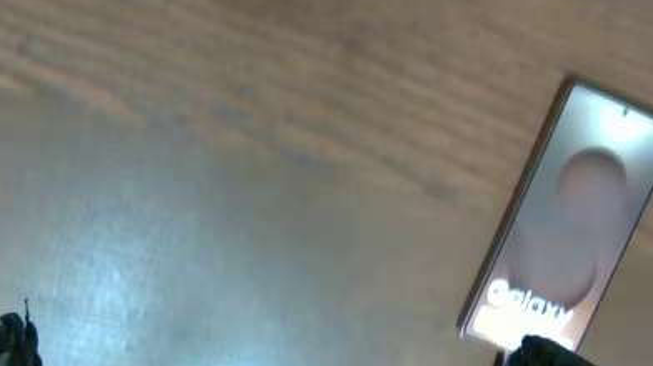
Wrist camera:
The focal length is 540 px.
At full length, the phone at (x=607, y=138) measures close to 16.1 centimeters.
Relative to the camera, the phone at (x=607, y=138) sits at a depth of 31.4 centimeters.
